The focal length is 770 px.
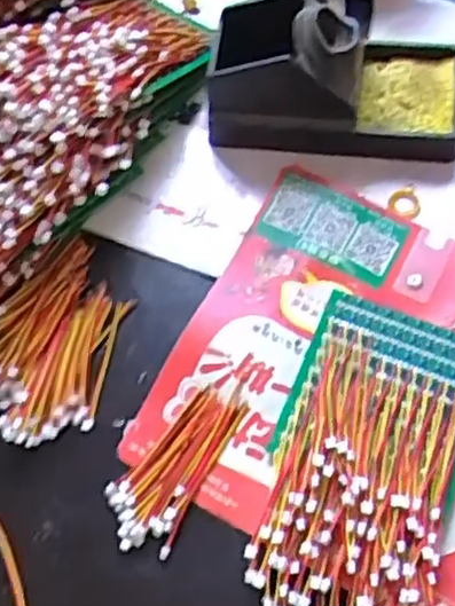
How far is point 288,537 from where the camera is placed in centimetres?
37.3

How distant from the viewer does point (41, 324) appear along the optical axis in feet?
1.455

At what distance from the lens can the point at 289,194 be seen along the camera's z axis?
1.508 ft

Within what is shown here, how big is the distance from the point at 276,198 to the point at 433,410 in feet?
0.497

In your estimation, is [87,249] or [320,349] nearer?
[320,349]

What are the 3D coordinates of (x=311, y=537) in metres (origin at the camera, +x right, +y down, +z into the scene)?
(0.040, 0.113, 0.373)

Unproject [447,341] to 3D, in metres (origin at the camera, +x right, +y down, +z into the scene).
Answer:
(0.117, 0.021, 0.415)

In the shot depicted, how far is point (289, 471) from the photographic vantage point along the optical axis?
1.286ft

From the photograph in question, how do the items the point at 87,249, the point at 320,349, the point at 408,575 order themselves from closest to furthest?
1. the point at 408,575
2. the point at 320,349
3. the point at 87,249

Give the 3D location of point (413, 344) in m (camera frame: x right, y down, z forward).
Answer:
(0.100, 0.022, 0.417)

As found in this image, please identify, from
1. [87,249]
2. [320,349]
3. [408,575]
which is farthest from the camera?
[87,249]

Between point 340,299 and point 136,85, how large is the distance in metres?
0.170

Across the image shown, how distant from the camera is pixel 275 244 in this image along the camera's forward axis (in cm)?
45.3

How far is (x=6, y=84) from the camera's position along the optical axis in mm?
420

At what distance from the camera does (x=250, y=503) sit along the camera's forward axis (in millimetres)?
400

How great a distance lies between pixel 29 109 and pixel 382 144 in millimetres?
204

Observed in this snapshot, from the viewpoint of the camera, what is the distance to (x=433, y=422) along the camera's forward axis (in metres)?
0.400

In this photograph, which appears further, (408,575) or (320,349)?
(320,349)

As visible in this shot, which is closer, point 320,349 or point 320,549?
point 320,549

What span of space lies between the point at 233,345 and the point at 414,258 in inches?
4.53

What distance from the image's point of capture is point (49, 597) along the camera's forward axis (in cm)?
49.8
